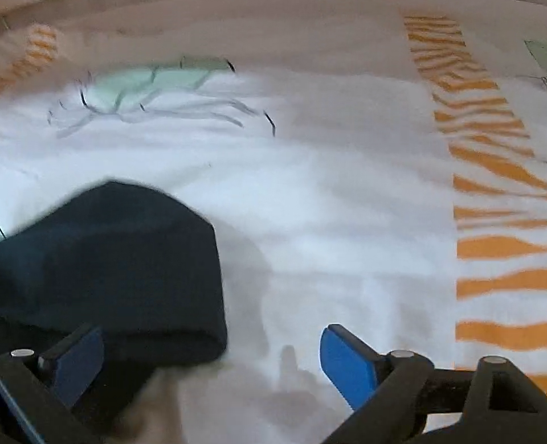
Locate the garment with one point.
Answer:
(106, 271)

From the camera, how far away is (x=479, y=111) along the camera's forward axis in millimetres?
396

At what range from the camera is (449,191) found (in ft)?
0.921

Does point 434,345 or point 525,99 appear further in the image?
point 525,99

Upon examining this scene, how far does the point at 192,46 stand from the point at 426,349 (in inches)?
23.04

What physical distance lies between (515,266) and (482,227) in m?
0.038

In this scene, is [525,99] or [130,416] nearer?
[130,416]

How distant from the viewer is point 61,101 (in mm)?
554

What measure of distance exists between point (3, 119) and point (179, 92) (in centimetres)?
31.1

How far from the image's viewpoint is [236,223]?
28.2cm

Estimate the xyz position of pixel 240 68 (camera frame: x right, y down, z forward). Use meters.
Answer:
(-0.038, -0.199, 0.523)

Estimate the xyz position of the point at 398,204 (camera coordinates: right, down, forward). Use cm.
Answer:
(8.3, -1.2, 27.4)

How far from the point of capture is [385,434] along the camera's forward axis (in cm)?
6.3

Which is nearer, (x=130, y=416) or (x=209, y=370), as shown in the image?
(x=130, y=416)

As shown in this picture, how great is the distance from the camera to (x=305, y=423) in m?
0.167

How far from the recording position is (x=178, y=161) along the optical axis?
1.075ft

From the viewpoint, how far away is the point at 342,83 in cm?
45.4

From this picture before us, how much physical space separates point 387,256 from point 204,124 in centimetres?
22.7
